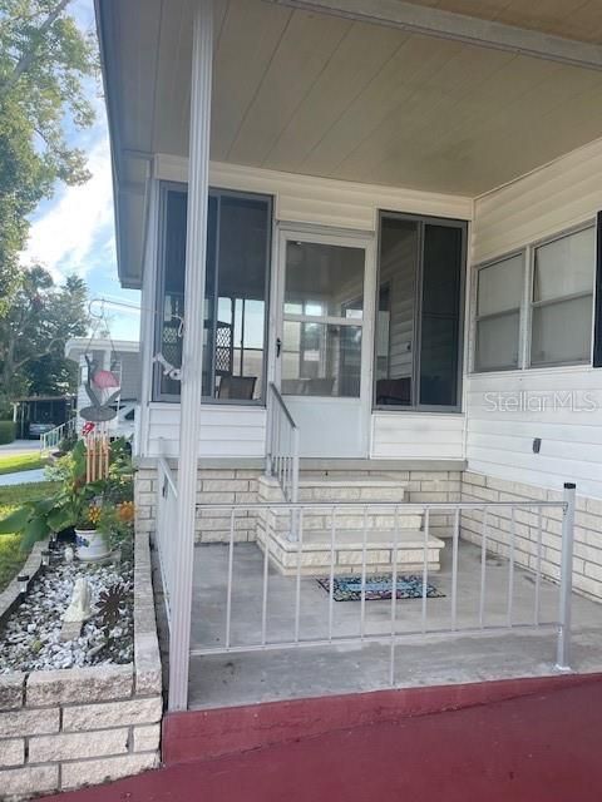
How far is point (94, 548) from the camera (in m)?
4.246
